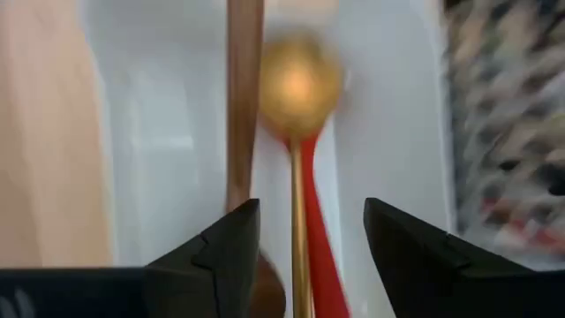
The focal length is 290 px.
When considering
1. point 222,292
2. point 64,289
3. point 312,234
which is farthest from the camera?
point 312,234

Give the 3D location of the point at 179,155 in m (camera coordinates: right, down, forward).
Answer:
(-0.056, -0.003, 0.153)

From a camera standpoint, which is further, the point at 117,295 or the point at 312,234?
the point at 312,234

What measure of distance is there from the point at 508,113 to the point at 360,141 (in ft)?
0.223

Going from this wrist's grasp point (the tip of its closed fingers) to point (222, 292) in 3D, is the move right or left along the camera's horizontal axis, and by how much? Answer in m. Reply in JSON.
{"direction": "left", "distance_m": 0.024}

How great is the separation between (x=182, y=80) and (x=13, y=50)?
0.234ft

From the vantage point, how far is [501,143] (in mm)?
115

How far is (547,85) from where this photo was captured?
103mm

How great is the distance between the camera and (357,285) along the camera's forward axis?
0.175m

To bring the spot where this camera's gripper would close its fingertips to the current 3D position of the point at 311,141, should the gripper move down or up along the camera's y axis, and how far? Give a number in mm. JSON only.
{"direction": "up", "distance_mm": 29}

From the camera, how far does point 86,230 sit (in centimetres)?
13.7

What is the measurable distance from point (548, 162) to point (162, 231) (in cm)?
17.0

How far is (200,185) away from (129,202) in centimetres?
3.6

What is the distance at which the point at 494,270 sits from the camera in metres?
0.056

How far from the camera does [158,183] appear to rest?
0.149 m

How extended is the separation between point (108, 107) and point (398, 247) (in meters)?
0.144

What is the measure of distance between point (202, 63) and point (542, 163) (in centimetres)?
16.1

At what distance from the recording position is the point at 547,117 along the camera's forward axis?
103 millimetres

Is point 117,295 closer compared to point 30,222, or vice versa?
point 117,295

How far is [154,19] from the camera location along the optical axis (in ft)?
0.496

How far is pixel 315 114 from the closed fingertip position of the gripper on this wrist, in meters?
0.057

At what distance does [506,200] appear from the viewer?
116mm

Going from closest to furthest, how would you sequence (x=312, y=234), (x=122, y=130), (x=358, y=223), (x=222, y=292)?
(x=222, y=292) → (x=312, y=234) → (x=122, y=130) → (x=358, y=223)

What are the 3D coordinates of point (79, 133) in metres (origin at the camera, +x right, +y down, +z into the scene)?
(-0.099, -0.014, 0.137)

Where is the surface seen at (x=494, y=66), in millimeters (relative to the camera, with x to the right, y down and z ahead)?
(88, -40, 119)

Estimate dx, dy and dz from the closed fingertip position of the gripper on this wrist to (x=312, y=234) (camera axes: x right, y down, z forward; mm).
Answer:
(1, 12, 11)

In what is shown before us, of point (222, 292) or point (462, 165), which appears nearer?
point (222, 292)
